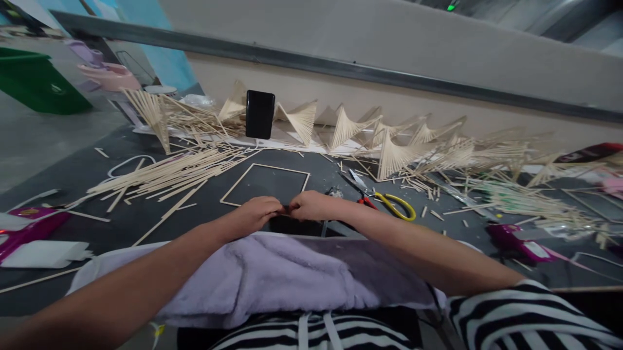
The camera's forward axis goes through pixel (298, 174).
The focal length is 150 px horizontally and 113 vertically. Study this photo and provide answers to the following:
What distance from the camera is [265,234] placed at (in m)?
0.292

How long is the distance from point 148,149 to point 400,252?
0.633 metres

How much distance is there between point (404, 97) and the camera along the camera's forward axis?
51.7 centimetres

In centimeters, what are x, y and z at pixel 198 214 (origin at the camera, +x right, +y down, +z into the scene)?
(-20.0, 10.6, 30.8)

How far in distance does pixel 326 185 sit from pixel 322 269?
23.8cm

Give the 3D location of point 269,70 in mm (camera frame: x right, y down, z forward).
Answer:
(-83, -397, 440)

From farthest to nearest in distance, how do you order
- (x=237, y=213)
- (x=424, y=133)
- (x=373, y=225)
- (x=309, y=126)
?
(x=424, y=133) > (x=309, y=126) > (x=237, y=213) > (x=373, y=225)

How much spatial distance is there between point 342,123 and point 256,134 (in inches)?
11.03

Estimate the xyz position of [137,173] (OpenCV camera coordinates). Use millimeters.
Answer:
(-354, -3, 338)

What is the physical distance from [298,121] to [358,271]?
19.75 inches

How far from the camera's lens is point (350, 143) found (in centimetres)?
58.7

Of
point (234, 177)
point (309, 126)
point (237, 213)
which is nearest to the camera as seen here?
point (237, 213)

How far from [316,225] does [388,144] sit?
35.3cm

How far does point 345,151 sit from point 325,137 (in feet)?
0.386

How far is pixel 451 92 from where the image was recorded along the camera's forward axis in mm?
468

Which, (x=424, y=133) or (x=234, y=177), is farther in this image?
(x=424, y=133)

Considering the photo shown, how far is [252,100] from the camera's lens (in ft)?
1.378

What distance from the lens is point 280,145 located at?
51.8 cm

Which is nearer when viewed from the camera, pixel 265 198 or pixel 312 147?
pixel 265 198

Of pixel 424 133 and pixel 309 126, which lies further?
pixel 424 133

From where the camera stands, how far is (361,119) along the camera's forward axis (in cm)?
58.2

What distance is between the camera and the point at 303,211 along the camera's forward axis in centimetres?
25.7

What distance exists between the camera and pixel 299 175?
0.424 m
